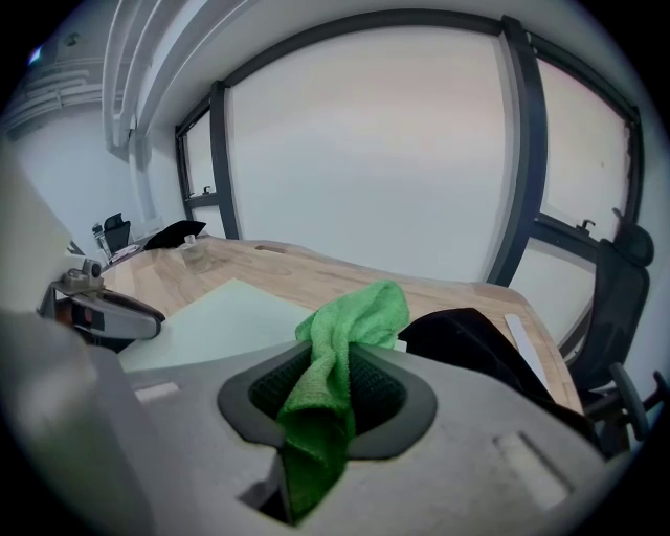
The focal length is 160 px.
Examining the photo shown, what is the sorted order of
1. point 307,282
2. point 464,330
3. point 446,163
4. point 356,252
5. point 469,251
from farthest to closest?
point 356,252
point 469,251
point 446,163
point 307,282
point 464,330

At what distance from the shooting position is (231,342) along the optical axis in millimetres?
126

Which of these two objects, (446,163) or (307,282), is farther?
(446,163)

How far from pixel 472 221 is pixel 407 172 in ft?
1.076

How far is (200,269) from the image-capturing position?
335 mm

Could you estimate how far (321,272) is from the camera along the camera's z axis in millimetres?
342

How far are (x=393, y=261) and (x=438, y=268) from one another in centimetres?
21.3

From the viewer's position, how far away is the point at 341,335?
3.74 inches

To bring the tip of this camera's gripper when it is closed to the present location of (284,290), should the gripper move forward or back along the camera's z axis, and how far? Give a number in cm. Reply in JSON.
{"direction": "forward", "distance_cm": 18.2}

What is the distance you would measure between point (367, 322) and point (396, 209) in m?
0.640

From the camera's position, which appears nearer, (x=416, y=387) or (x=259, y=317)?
(x=416, y=387)

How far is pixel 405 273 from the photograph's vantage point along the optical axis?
2.396ft

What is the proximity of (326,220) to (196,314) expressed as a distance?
0.718 metres

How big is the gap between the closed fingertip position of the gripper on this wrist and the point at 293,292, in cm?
18.8

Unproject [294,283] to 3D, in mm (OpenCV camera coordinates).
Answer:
(-76, 35, 308)

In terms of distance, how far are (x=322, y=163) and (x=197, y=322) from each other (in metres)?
0.761

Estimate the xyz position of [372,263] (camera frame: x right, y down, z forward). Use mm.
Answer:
(200, -13, 789)

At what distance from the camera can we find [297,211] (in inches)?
33.25

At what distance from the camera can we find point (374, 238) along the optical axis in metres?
0.724

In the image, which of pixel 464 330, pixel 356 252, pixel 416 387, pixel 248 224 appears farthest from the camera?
pixel 248 224

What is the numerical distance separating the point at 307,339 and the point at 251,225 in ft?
3.848

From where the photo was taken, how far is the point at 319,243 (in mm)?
875

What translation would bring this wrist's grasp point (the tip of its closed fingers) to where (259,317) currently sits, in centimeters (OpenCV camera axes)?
(-7.2, 0.2, 4.9)

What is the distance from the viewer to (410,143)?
18.90 inches

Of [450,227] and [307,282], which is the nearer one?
[307,282]

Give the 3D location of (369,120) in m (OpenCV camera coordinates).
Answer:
(0.146, -0.584, 0.497)

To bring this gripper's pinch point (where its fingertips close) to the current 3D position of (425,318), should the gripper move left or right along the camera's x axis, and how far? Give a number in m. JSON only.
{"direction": "right", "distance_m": 0.131}
